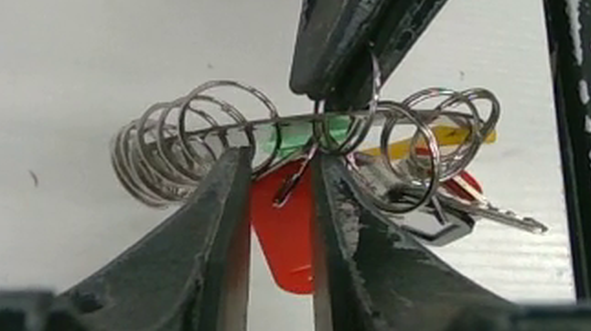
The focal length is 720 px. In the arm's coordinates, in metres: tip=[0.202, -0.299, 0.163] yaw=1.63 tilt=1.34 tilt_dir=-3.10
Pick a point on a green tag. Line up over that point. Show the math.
Green tag: at (288, 130)
Where the gripper would land: (278, 162)
Gap right in the image ≈ 0.002 m
Gap up in the image ≈ 0.004 m
Image right, in the arm's axes = (cos(yaw), sin(yaw)) = (cos(1.63), sin(1.63)) = (-0.059, 0.998)
Image up, in the arm's axes = (-sin(yaw), cos(yaw)) = (-0.998, -0.059)
Move = gap right × image right + gap up × image up = 0.002 × (-0.059, 0.998) + 0.004 × (-0.998, -0.059) = (-0.004, 0.002) m
New position = tip + move = (0.202, -0.299) + (-0.004, 0.002) = (0.198, -0.297) m
Distance to move = √((-0.004)² + 0.002²) = 0.004 m
Lined up before moving (within 0.02 m)? 0.004 < 0.02, so yes
